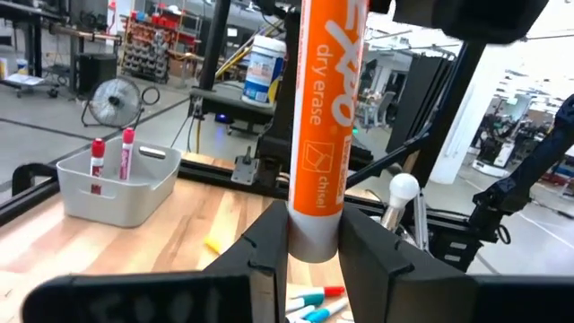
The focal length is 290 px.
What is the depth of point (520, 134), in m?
4.443
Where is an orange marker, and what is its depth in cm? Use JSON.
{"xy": [332, 22], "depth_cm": 7.5}
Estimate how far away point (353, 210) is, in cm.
9.8
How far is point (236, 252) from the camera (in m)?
0.068
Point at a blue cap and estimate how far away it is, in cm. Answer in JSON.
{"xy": [314, 300], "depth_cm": 40.7}
